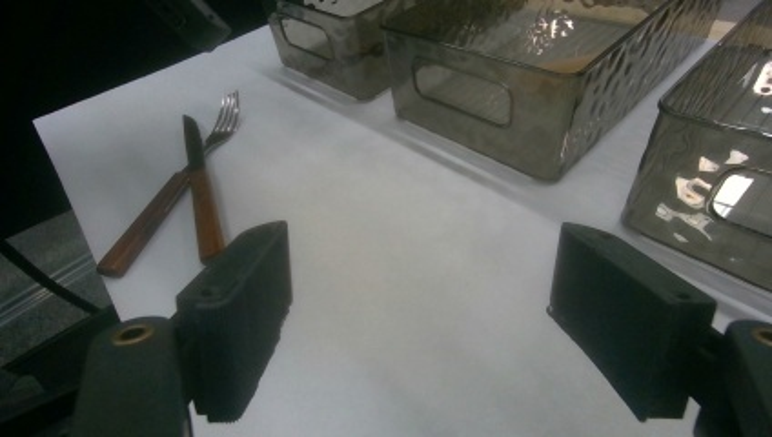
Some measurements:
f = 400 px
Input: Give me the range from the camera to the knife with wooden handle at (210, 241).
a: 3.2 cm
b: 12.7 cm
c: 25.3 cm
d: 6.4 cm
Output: c
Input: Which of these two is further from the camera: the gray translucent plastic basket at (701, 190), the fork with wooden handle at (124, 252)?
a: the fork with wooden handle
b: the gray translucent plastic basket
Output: a
